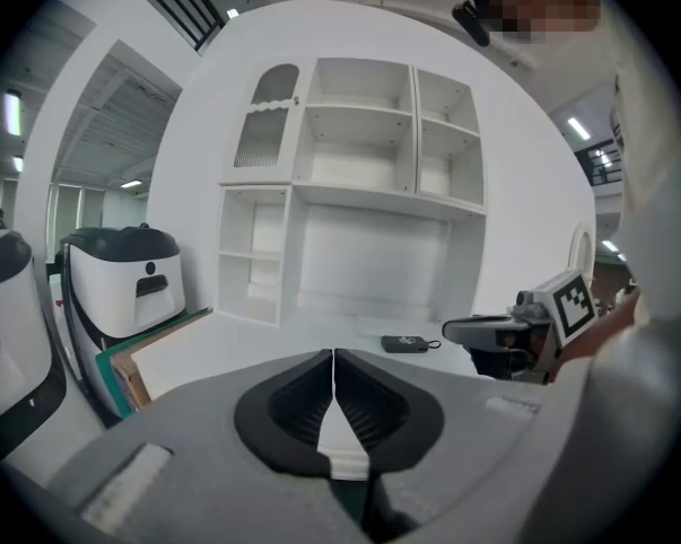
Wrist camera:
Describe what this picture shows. A fisheye view from a gripper shows a white desk with a white shelf unit against a wall, a small dark object with a loop on the desk, and black and white machines to the left.
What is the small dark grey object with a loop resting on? The white desk surface
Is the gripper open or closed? The gripper is closed, with its fingertips together.
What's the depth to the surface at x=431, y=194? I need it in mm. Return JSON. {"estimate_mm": 496}
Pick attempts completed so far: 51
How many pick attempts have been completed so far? 51 pick attempts
